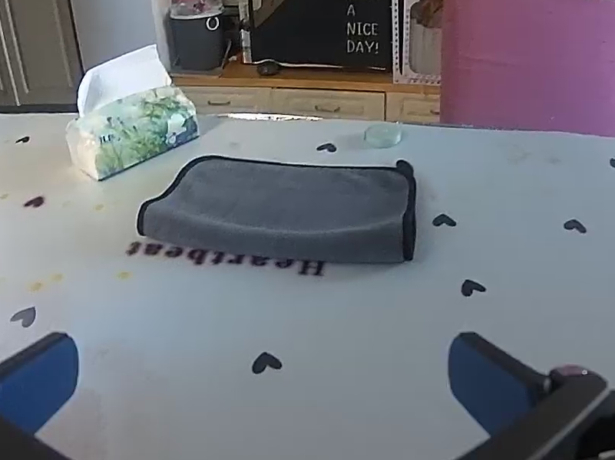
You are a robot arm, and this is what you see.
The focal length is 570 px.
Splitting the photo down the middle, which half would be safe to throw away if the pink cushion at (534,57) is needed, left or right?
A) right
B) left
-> B
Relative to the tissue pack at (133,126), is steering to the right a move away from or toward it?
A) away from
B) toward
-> A
